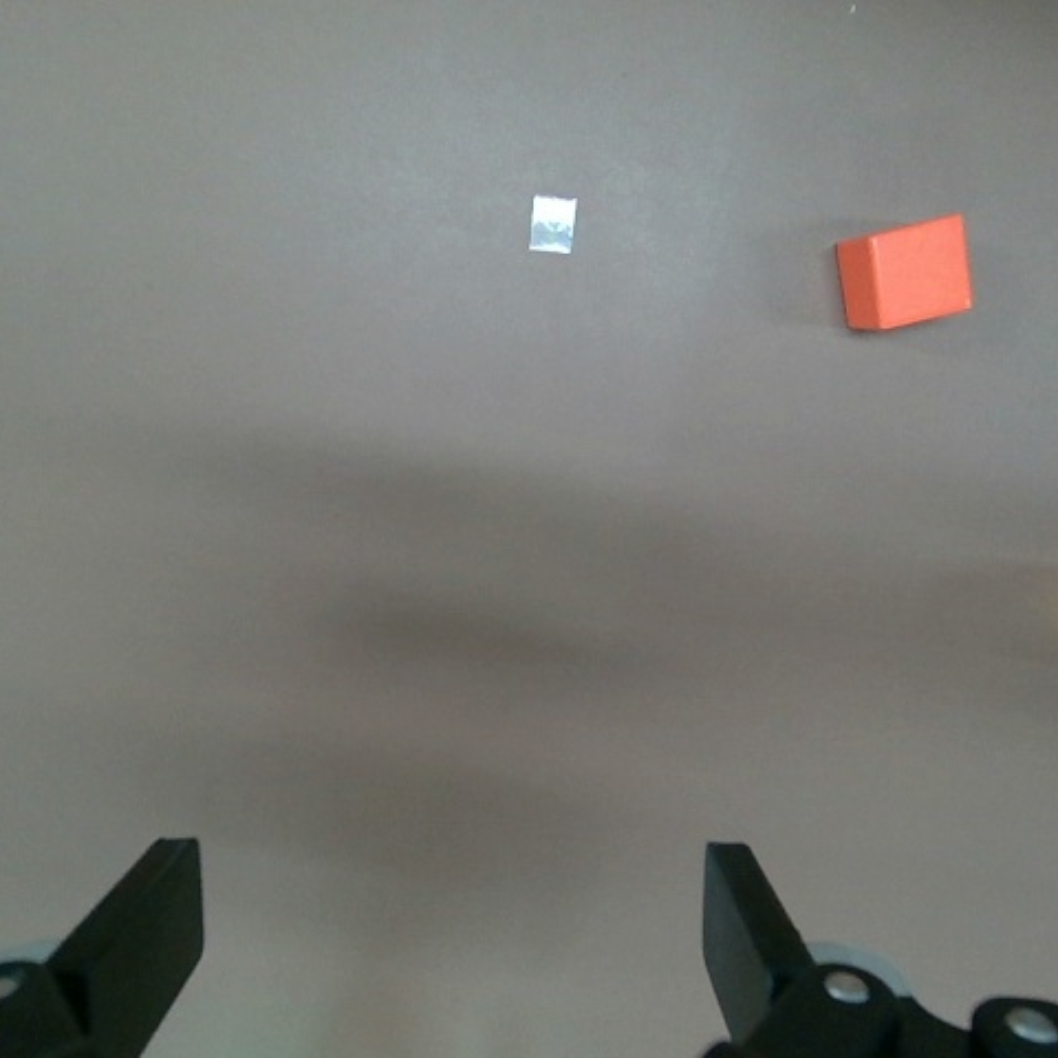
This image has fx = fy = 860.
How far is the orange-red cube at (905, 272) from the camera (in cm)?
44.9
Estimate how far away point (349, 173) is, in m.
0.479
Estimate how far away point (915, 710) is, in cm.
56.2
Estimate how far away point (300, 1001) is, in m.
0.622
